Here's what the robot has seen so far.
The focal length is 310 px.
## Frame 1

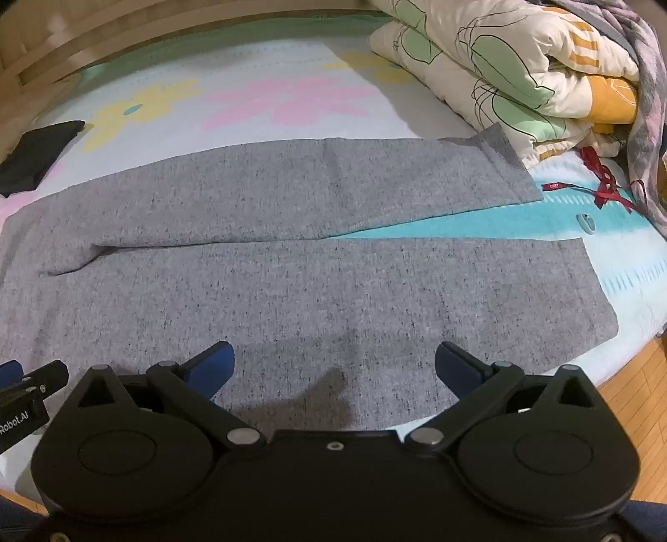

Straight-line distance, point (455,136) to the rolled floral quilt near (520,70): 15.5 centimeters.
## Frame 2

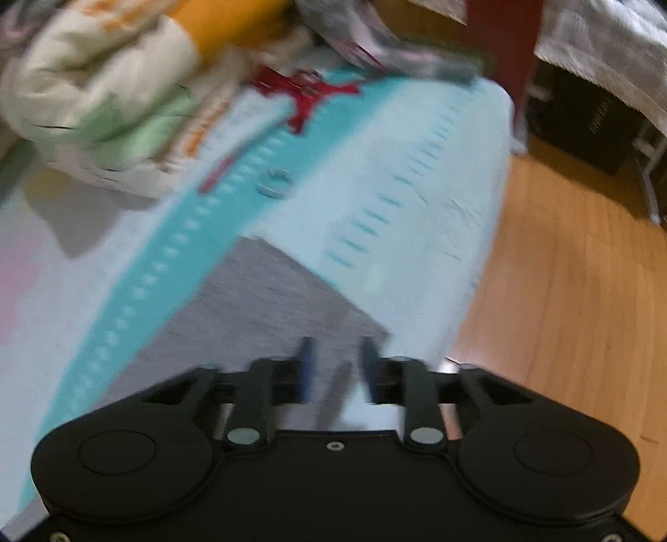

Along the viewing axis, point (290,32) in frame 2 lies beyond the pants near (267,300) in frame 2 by 13.9 centimeters.
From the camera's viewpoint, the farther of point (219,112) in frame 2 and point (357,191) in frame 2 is point (219,112) in frame 2.
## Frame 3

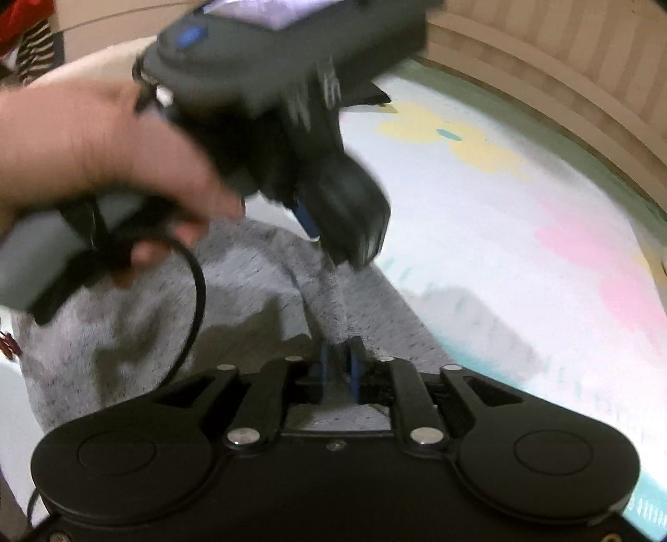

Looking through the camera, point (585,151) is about 76.6 centimeters away.
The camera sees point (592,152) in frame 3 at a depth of 75.7 centimeters.
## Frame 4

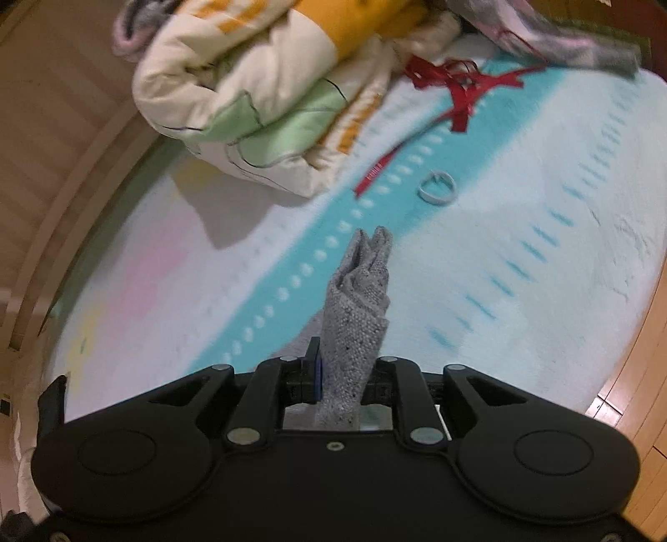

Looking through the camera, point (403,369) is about 9.2 centimeters away.
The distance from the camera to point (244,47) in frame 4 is 23.3 centimeters.
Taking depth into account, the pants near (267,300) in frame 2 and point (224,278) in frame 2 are 4.0 centimeters apart.
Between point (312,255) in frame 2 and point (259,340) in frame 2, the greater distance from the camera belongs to point (312,255) in frame 2.
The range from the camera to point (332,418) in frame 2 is 18.7 centimeters.
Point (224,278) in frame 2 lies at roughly 22.9 centimeters from the camera.
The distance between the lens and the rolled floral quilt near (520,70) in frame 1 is 25.1 centimeters.
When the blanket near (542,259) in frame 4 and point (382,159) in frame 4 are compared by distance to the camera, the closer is the blanket near (542,259) in frame 4.
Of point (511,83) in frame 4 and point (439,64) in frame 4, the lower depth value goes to point (511,83) in frame 4.
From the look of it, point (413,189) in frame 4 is 26.7 centimeters from the camera.
